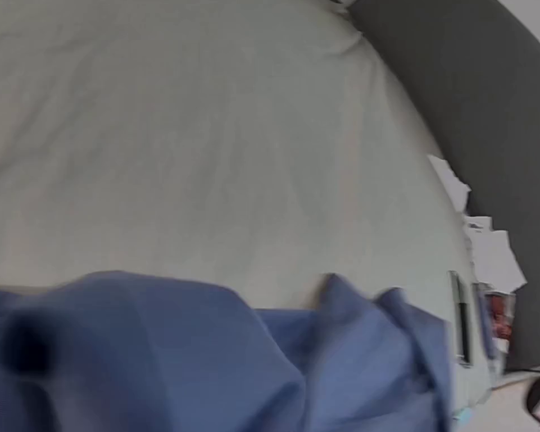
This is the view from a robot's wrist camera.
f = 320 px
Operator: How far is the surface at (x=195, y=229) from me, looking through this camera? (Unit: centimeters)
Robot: The surface at (x=195, y=229) sits about 19.4 cm away.
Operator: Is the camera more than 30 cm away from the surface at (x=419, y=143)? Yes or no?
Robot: yes
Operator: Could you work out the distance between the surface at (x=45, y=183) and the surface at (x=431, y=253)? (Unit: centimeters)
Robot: Just about 50.4 cm.
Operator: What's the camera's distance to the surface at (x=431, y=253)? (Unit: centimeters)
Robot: Roughly 47.3 cm from the viewpoint.
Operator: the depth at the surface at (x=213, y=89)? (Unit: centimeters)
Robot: I'd estimate 28.0 cm.
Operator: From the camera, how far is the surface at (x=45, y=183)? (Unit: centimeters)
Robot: Close to 14.3 cm.
